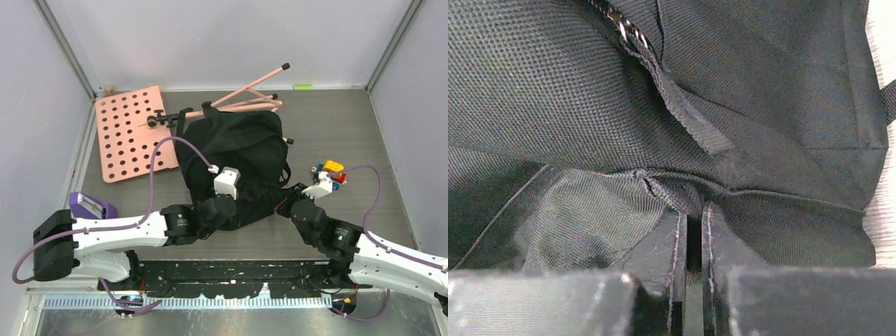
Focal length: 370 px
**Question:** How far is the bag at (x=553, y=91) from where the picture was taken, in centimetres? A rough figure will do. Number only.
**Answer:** 11

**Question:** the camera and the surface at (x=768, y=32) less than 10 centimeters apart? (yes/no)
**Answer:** No

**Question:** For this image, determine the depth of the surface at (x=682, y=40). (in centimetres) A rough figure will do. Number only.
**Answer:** 14

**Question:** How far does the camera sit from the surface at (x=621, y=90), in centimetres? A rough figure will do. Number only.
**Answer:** 12

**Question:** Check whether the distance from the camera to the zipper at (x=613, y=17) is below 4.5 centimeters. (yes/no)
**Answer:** No

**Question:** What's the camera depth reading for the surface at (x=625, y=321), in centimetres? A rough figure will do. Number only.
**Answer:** 3

